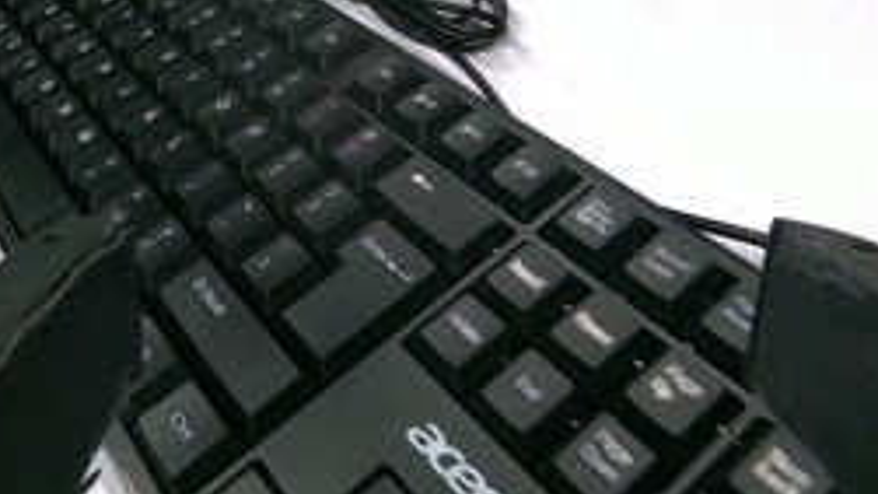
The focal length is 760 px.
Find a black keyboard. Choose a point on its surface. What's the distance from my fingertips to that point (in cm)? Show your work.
Where the fingertips would meet: at (426, 251), depth ~ 11.2 cm
Black keyboard: at (445, 425), depth ~ 15.0 cm
Ahead = object depth - fingertip depth = 15.0 - 11.2 = 3.8 cm
Right of the fingertips ~ 0.7 cm
Down from the fingertips ~ 3.7 cm
Straight-line distance = sqrt(ahead**2 + right**2 + down**2) = sqrt(3.8**2 + 0.7**2 + 3.7**2) = 5.3 cm
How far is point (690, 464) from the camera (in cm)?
13.4
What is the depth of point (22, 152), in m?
0.24
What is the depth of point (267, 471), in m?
0.15
